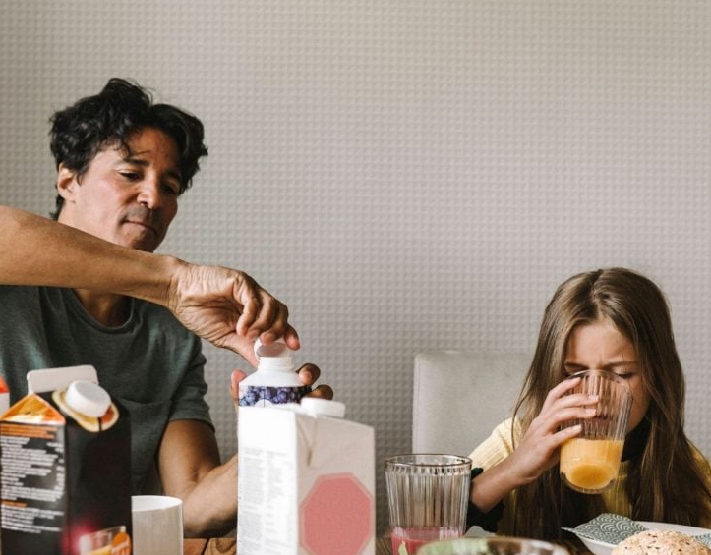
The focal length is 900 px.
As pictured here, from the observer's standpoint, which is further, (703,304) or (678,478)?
(703,304)

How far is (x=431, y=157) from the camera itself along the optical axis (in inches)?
84.5

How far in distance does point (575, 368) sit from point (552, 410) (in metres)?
0.33

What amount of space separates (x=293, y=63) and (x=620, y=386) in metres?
1.18

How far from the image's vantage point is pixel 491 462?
1.59m

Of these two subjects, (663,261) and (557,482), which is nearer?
(557,482)

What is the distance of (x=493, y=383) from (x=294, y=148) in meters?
0.76

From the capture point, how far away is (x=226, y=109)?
2.12 m

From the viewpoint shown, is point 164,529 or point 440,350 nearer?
point 164,529

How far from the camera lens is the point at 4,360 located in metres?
1.41

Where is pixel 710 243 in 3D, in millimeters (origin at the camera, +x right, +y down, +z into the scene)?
(848, -82, 2183)

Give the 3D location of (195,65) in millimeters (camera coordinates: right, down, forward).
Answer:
(-378, -499, 2121)

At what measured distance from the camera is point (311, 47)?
214 centimetres

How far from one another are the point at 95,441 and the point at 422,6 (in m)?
1.76

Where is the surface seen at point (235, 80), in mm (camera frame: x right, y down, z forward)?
(-283, -466, 2127)

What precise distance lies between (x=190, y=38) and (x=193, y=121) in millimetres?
488

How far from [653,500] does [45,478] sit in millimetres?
1234

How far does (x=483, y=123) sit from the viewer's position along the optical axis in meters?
2.16

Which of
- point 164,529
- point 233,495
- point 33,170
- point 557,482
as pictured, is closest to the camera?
point 164,529

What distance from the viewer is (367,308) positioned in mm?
2132

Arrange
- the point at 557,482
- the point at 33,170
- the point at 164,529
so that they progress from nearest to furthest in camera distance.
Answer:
the point at 164,529
the point at 557,482
the point at 33,170

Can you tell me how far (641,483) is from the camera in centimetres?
160

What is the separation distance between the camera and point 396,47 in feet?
7.05
